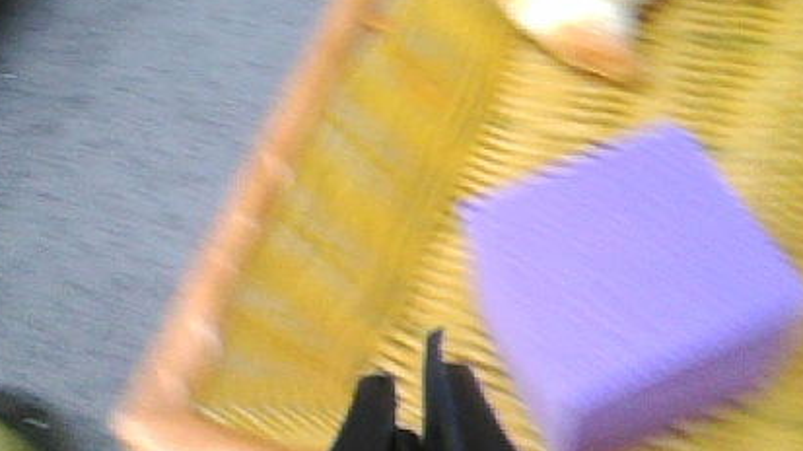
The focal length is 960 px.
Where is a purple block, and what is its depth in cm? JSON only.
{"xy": [628, 294], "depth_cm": 22.2}
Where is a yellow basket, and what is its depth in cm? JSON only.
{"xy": [280, 245], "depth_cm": 25.9}
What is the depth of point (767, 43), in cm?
33.9
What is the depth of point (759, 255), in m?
0.223
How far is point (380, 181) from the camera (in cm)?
29.5
